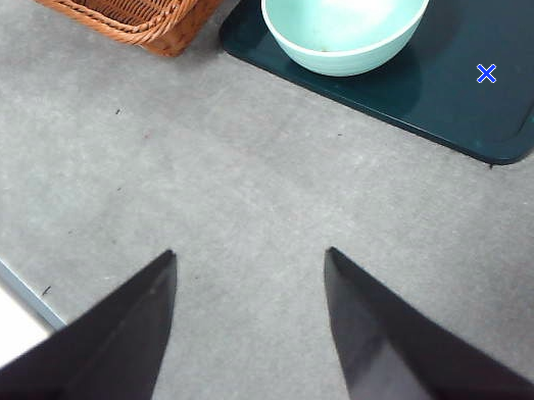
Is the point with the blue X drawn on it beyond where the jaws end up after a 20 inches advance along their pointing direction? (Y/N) N
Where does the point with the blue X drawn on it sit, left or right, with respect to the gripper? right
